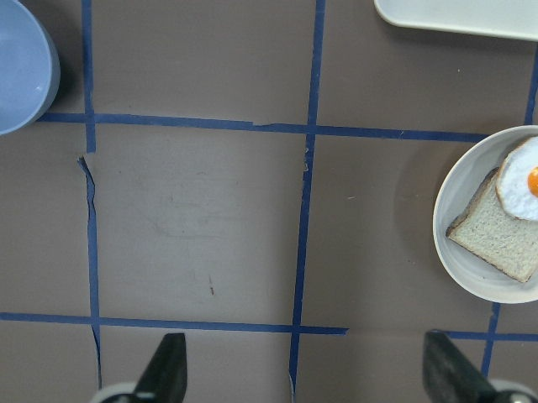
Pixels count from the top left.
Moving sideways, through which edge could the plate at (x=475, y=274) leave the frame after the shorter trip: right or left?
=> right
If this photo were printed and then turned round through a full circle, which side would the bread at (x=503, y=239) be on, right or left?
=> right
